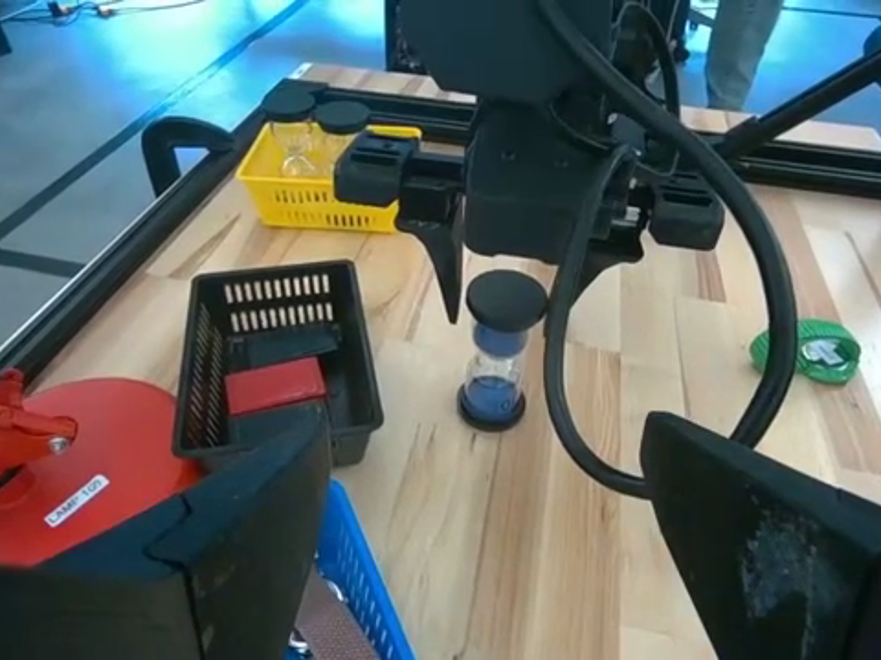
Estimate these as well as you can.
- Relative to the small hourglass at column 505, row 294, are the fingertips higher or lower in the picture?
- lower
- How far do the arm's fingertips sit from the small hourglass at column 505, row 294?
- 23.5 centimetres
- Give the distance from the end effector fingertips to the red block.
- 30.4 centimetres
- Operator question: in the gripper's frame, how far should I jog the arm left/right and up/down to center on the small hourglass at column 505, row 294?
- 2.7 centimetres to the right, 3.8 centimetres down
